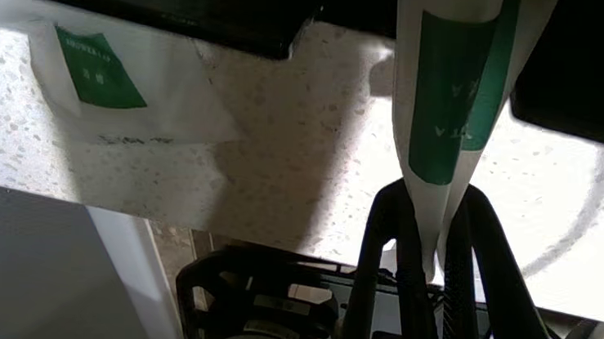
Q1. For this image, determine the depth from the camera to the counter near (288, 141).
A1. Approx. 8.1 inches.

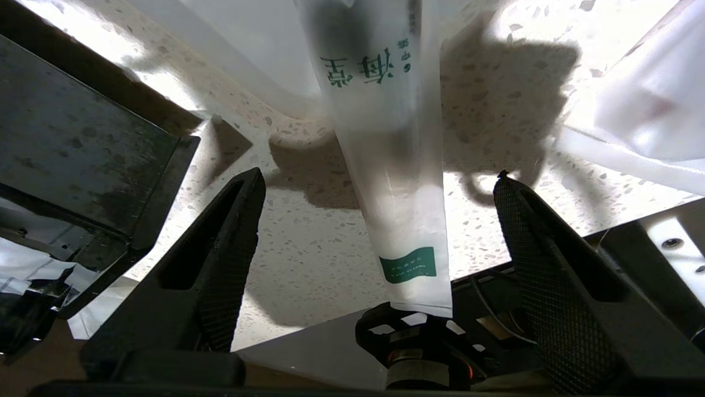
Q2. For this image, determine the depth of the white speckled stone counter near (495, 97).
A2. Approx. 4.6 inches.

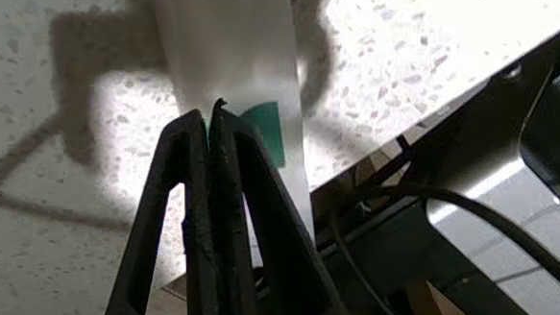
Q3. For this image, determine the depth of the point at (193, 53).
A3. Approx. 6.9 inches.

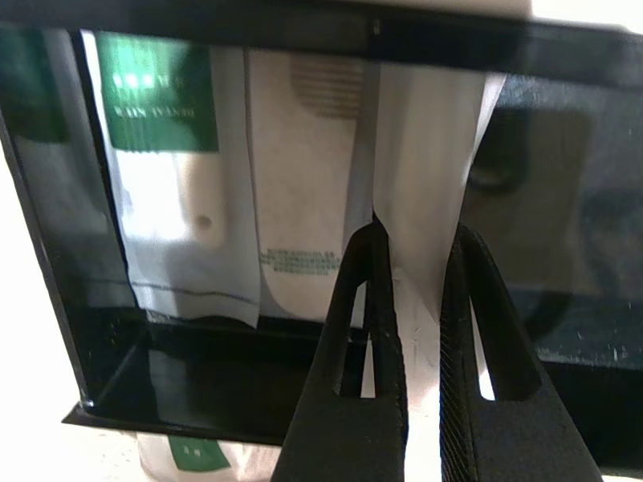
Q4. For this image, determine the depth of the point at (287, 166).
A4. Approx. 5.7 inches.

